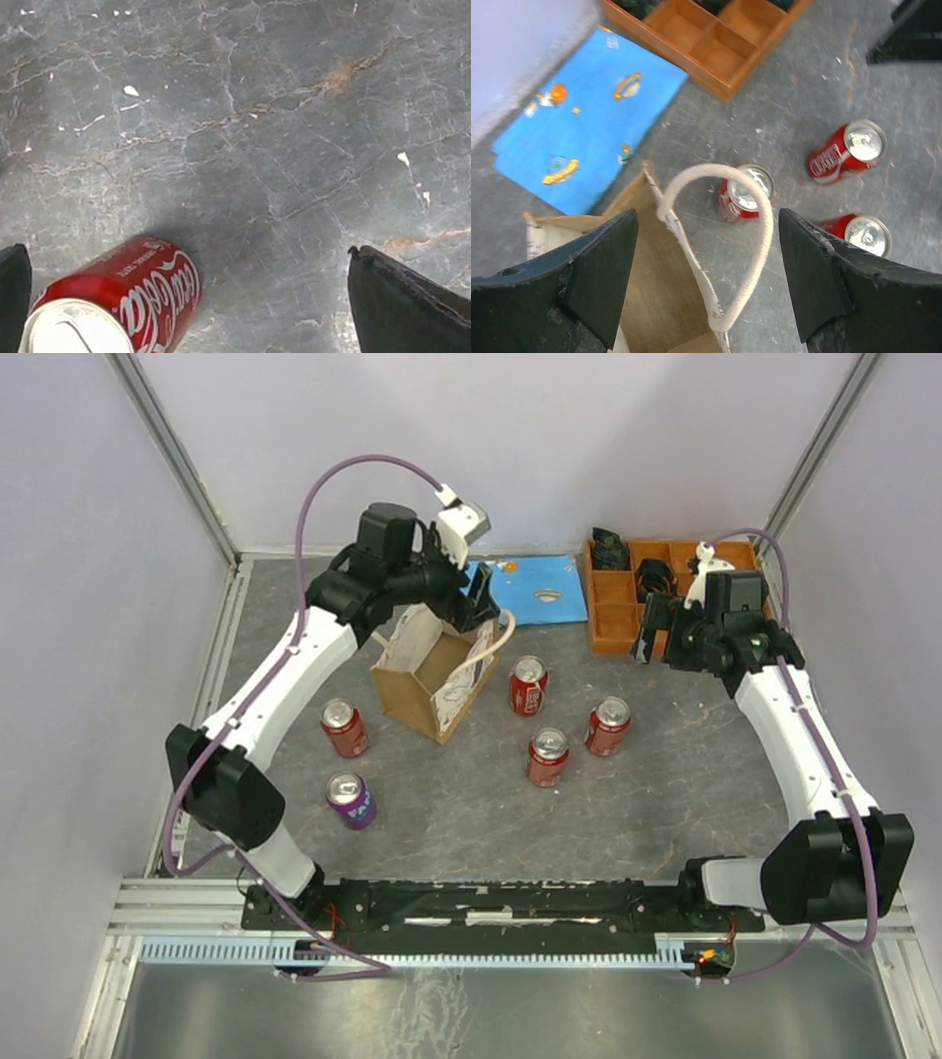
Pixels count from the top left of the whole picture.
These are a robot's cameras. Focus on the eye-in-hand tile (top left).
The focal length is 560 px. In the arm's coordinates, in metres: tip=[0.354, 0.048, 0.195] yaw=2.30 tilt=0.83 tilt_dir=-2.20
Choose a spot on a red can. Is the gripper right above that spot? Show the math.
Red can: pixel (101, 336)
Going straight down, the gripper lands at: (259, 205)
Offset right in the image ≈ -0.053 m
Offset up in the image ≈ -0.046 m
Image right, in the arm's axes = (cos(yaw), sin(yaw)) = (cos(2.30), sin(2.30)) = (-0.666, 0.746)
Image up, in the arm's axes = (-sin(yaw), cos(yaw)) = (-0.746, -0.666)
Move = offset right × image right + offset up × image up = -0.053 × (-0.666, 0.746) + (-0.046) × (-0.746, -0.666) = (0.070, -0.009) m
New position = tip + move = (0.354, 0.048) + (0.070, -0.009) = (0.424, 0.039) m
Distance to move = √(0.070² + (-0.009)²) = 0.071 m
Lined up (within 0.02 m)? 0.071 ≥ 0.02, so no
